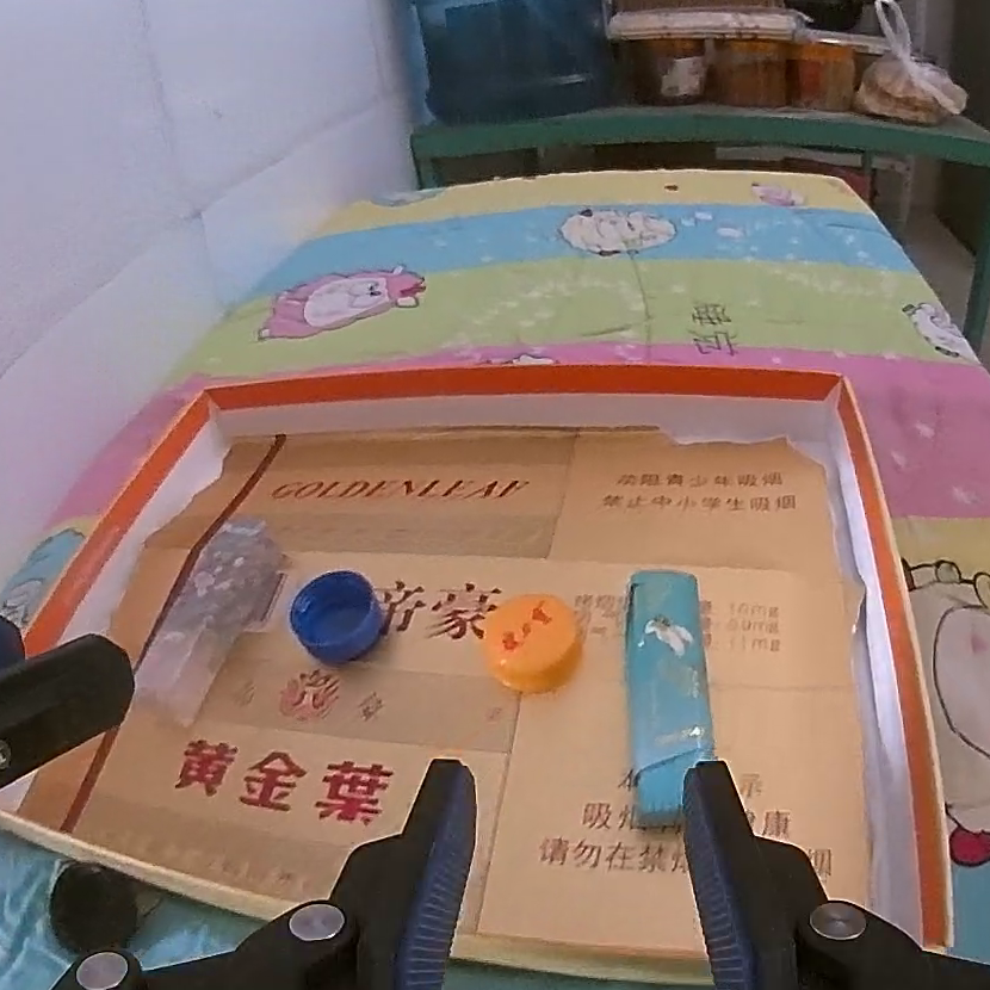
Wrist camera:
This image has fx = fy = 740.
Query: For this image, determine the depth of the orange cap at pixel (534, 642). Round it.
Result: 0.22 m, roughly.
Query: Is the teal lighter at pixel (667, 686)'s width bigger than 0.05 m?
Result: No
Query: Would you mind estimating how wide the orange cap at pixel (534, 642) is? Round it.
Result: Around 0.03 m, I'd say.
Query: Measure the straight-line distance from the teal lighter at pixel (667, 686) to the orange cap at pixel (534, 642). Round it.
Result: roughly 0.04 m
